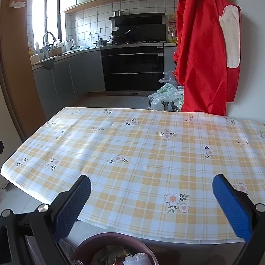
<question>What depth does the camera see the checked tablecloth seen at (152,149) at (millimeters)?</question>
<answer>around 534 mm</answer>
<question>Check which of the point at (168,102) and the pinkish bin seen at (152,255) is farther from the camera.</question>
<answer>the point at (168,102)</answer>
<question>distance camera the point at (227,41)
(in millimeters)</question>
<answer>around 449 mm</answer>
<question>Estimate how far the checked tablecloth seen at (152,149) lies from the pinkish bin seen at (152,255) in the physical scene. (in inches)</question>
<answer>around 14.0 in</answer>
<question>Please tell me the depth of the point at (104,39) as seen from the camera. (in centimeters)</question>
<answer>around 224.1 cm</answer>
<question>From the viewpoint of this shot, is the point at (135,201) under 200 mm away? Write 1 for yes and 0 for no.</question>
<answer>0</answer>
